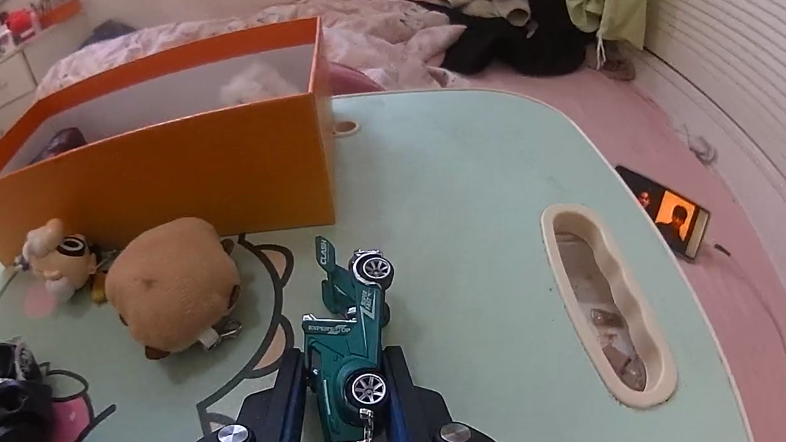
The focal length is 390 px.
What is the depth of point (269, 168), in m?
0.163
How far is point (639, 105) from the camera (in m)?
0.649
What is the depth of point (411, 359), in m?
0.137
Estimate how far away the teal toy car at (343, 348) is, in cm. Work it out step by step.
Real size: about 2.3 cm
Edge pixels: (304, 347), (381, 349)
Size in pixels = sqrt((381 - 304)^2 + (349 - 347)^2) = 77 px
Depth = focal length * real size / size in pixels = 390 * 2.3 / 77 = 11.6 cm
